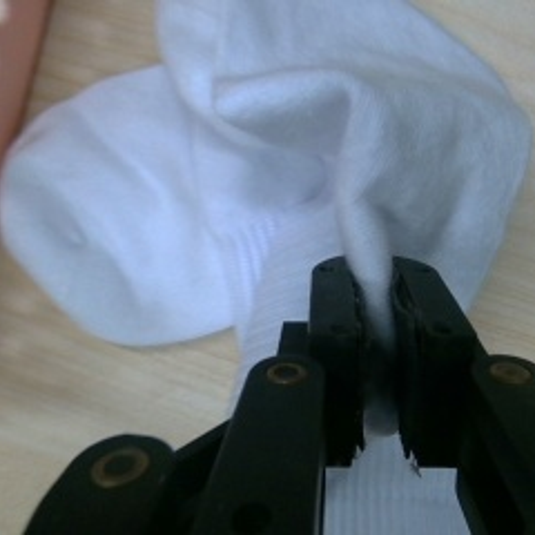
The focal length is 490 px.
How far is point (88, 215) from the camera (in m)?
0.142
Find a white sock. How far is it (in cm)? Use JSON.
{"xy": [302, 168], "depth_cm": 11.3}
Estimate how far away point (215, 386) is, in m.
0.152
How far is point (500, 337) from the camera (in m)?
0.146
